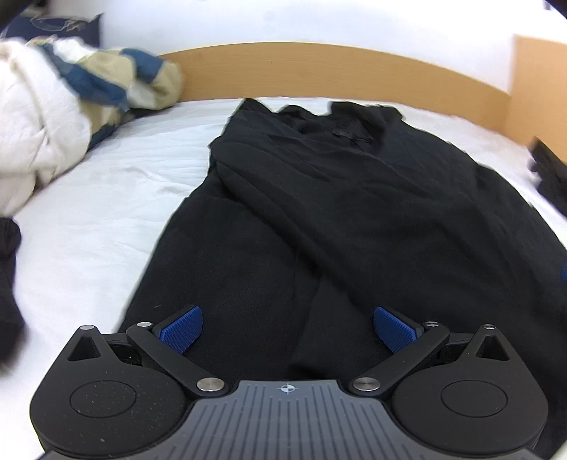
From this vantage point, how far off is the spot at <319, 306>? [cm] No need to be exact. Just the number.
14
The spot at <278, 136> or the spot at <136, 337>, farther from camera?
spot at <278, 136>
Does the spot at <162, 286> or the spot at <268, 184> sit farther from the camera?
spot at <268, 184>
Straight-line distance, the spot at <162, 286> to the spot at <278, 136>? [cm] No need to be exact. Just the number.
23
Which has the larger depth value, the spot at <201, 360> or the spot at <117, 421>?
spot at <201, 360>
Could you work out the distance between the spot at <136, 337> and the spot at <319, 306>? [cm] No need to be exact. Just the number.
9
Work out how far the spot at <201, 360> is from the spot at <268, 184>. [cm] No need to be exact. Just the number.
14
